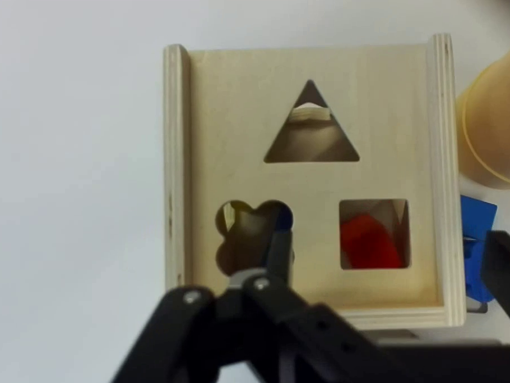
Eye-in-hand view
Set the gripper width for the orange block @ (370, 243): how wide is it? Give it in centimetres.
2.6 centimetres
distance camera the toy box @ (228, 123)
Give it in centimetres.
20.7 centimetres
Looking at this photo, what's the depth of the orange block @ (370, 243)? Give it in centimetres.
21.0 centimetres
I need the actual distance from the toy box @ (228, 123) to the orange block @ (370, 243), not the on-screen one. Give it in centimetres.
9.4 centimetres
